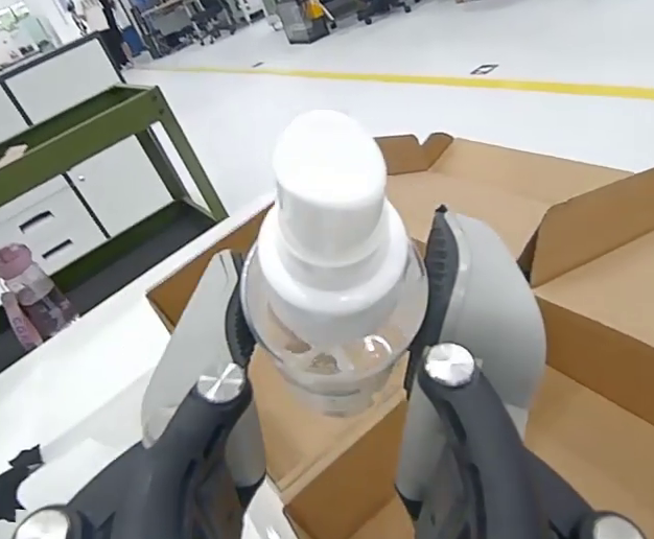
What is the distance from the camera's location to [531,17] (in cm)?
298.6

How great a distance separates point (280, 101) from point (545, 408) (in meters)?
3.288

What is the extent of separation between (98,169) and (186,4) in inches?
196.61

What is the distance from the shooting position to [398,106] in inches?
100.66

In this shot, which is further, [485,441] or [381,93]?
[381,93]

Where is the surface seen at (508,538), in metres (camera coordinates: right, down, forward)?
(0.023, 0.035, 0.063)

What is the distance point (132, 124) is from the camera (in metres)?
0.902

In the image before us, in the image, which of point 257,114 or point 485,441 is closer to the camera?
point 485,441

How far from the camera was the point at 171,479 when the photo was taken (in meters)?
0.074

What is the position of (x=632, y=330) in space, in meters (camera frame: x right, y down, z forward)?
(0.181, 0.037, 0.288)

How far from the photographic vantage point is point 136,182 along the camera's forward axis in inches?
82.83

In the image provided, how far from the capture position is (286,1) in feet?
15.723

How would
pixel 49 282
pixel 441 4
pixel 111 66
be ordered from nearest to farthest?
pixel 49 282 < pixel 111 66 < pixel 441 4

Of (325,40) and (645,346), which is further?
(325,40)

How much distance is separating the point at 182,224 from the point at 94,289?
258 mm

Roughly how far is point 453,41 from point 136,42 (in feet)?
15.768

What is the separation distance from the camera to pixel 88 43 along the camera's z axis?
67.69 inches

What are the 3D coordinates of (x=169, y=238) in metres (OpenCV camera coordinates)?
(-0.397, -0.075, 1.244)

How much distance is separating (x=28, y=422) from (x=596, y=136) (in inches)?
70.15

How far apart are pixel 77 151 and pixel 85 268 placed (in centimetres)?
46.2

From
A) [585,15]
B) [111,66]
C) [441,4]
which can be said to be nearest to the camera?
[111,66]

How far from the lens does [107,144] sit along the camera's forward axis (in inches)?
35.01

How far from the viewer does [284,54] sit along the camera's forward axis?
14.808 feet
